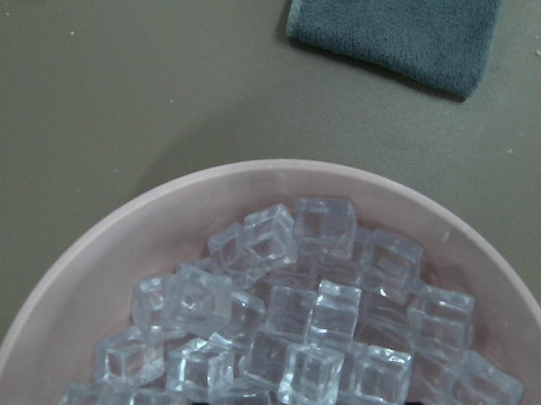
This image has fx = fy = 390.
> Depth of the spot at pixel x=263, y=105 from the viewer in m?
0.240
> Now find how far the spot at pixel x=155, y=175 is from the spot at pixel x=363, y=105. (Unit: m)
0.134
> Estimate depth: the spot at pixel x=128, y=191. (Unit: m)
0.233
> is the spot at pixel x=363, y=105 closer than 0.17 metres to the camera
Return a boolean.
false
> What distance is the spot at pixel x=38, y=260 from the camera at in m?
0.227
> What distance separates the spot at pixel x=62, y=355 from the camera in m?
0.154
